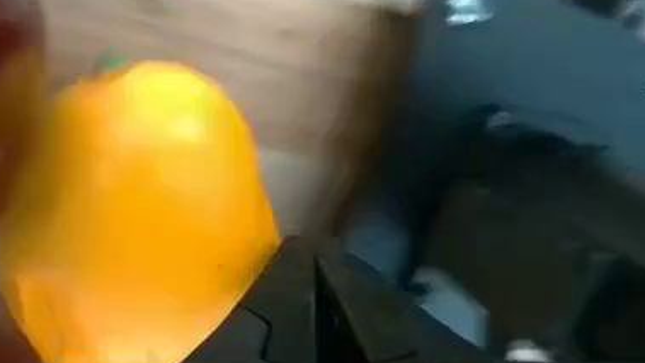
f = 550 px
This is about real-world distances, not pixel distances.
How long would a straight line from the point at (228,229) to the point at (526,70) be? Roughly is fine. 9 cm
Say which is nearer to the lens: the point at (526,70) or the point at (136,249). the point at (136,249)
What is the depth value of the point at (119,311)? Roughly is fine. 10 cm
please estimate depth for the point at (358,225)
Roughly is fine. 15 cm
If I'm looking through this camera, how far away is the point at (368,227)? Roughly is fine. 15 cm
How far does the point at (228,229) lie from the point of view of this shot? Roughly is fine. 10 cm
